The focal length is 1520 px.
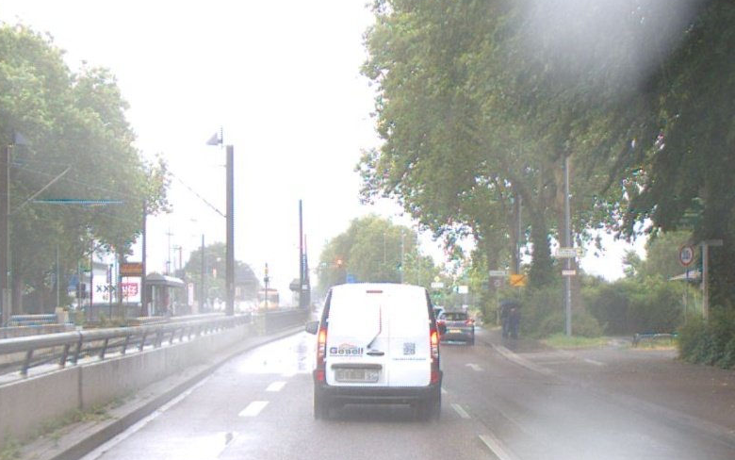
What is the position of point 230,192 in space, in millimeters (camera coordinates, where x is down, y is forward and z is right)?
(-1244, 54349, -4861)

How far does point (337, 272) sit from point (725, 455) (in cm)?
572

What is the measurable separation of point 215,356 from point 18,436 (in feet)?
74.8

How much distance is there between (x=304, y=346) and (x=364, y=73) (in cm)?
4659

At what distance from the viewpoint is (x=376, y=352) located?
775 inches

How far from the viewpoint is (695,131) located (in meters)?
30.8

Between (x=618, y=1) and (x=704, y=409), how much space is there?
918 centimetres

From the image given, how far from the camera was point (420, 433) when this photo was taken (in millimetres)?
18195

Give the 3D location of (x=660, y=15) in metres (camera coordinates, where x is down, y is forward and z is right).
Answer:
(-3.78, 28.28, 5.43)

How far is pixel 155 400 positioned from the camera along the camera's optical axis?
22606mm

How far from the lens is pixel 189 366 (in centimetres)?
3260

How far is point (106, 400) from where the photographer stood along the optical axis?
2035 cm

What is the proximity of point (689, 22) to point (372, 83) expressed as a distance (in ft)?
117

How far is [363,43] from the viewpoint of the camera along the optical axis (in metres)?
65.5

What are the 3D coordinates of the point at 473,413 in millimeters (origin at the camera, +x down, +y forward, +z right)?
(2484, 21550, 1509)

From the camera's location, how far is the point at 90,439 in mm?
15790

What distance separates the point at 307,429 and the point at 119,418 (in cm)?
231

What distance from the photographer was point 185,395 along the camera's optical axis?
2597 cm
